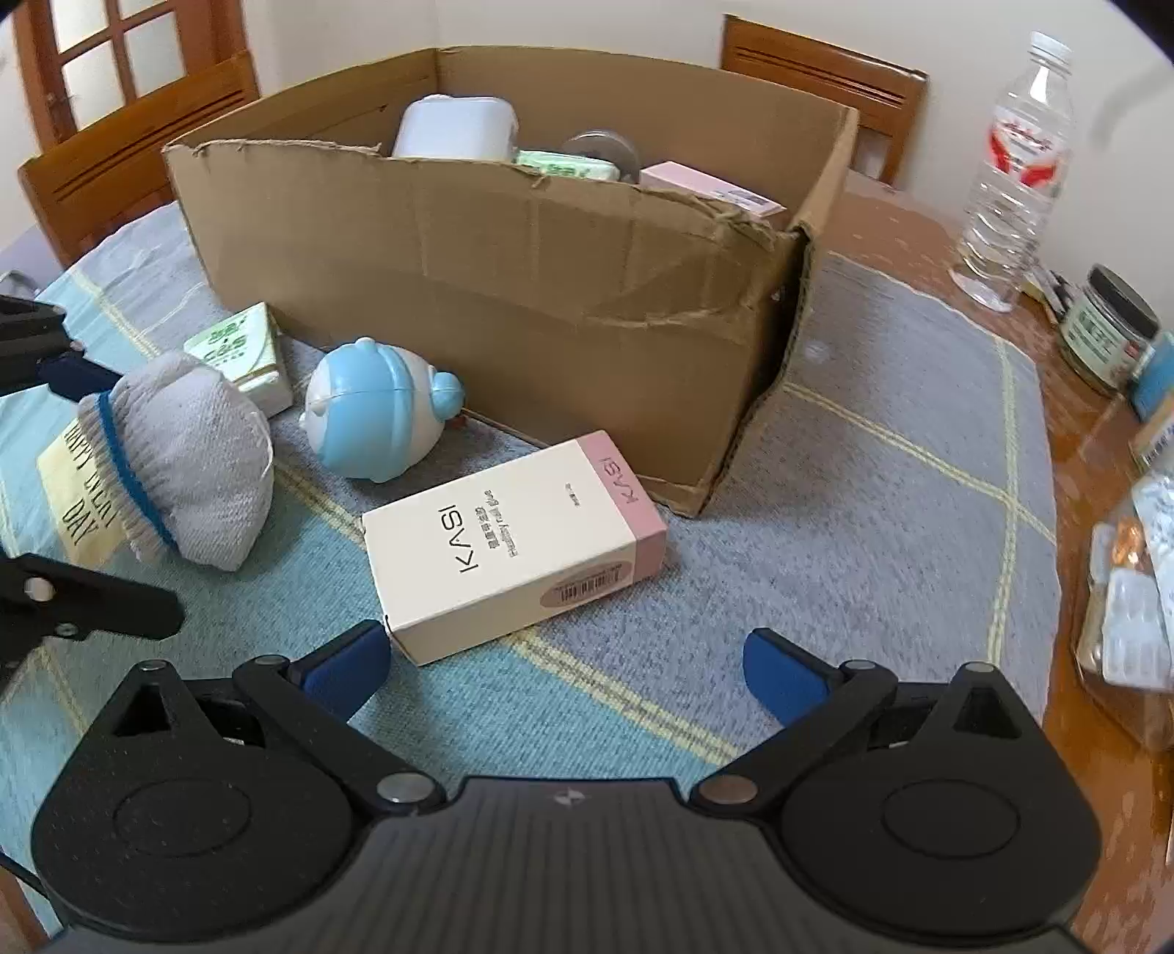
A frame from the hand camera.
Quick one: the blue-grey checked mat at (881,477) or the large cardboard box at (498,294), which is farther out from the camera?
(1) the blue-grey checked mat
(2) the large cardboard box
1
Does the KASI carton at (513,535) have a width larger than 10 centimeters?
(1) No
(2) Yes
1
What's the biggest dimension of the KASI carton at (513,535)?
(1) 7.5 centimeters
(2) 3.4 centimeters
1
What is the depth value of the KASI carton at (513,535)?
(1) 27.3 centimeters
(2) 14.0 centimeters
2
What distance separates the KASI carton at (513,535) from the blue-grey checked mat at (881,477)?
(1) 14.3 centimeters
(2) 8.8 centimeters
1
